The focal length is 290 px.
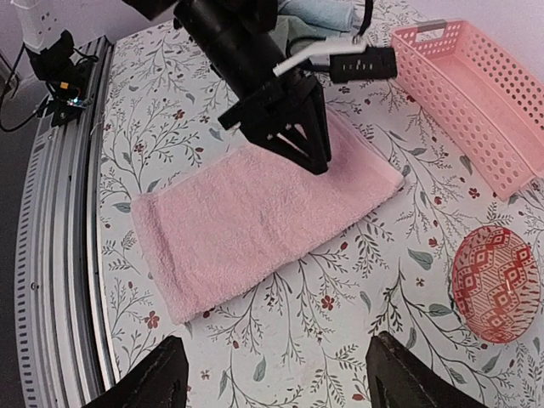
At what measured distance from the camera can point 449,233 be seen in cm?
29.2

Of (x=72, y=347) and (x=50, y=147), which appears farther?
(x=50, y=147)

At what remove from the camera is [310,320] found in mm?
266

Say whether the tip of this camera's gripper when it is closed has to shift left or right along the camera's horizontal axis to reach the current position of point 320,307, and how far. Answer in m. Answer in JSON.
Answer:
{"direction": "right", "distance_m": 0.045}

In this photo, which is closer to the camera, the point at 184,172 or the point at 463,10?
the point at 184,172

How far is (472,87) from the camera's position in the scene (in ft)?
1.291

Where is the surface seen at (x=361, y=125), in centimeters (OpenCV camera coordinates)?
(11.9, -10.3, 36.9)

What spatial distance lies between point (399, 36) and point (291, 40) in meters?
0.180

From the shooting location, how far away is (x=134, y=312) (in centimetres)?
27.7

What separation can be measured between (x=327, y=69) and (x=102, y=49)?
619mm

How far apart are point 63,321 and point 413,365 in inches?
14.83

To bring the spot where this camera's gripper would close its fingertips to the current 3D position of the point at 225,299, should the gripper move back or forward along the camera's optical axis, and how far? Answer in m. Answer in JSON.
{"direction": "forward", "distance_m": 0.174}

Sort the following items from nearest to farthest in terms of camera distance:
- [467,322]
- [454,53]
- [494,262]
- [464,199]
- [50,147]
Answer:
[467,322]
[494,262]
[464,199]
[50,147]
[454,53]

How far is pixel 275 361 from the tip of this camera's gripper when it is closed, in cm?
18.5

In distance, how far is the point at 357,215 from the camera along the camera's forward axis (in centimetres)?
30.5

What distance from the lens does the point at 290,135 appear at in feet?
0.921

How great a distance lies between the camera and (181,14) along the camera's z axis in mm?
203

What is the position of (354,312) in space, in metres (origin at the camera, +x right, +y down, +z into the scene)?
(0.080, 0.109, 0.265)

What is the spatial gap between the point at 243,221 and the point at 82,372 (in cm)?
26.7

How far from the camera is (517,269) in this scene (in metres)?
0.230

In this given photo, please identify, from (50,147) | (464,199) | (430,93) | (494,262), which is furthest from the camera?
(50,147)

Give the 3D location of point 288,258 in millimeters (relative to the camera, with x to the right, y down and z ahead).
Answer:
(15, 55, 277)

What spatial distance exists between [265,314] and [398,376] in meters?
0.214

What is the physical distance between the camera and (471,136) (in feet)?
1.013

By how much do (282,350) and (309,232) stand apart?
0.125m

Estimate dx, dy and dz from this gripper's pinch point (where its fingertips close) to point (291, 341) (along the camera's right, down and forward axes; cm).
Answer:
(1.7, 8.2, 16.4)

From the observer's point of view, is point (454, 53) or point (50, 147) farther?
point (454, 53)
